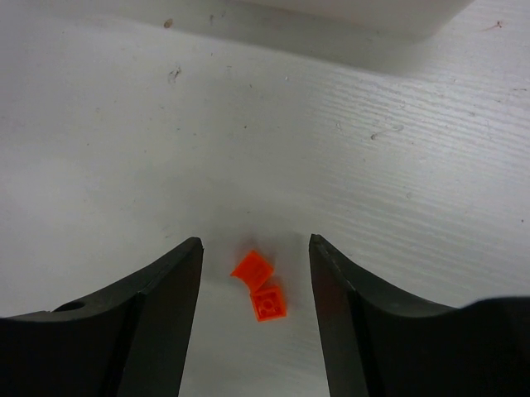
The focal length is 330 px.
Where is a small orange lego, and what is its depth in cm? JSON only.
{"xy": [254, 270], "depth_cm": 17.3}
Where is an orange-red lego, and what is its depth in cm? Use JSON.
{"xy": [269, 305], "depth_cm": 17.4}
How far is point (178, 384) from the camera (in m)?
0.107
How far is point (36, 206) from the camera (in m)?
0.198
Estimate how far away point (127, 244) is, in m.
0.189
